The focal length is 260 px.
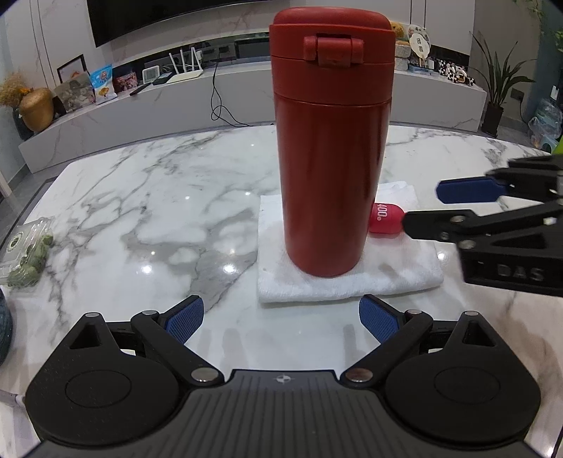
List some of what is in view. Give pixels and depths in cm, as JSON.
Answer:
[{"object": "towel", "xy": [348, 282], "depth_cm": 19.6}, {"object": "flask", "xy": [333, 141], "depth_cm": 12.1}]

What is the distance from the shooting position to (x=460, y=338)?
6.7 cm

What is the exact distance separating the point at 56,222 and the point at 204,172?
25.2 cm

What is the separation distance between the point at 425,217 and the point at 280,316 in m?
0.124

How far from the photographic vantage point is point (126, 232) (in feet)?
0.859

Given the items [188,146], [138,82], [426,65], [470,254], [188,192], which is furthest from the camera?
[138,82]

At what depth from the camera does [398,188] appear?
0.261 m

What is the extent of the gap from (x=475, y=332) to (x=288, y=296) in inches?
5.28

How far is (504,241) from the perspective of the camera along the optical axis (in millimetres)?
83

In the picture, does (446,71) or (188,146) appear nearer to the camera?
(188,146)

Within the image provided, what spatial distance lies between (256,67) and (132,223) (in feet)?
4.207

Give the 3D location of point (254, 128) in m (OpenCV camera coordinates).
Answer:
(-0.047, -0.176, 0.406)

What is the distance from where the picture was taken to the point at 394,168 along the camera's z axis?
1.024 feet

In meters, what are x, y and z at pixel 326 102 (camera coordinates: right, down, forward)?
(0.020, -0.060, 0.107)

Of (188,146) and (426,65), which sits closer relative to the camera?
(188,146)

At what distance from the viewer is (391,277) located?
195mm

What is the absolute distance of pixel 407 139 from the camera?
1.207 ft

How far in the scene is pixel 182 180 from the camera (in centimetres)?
31.9
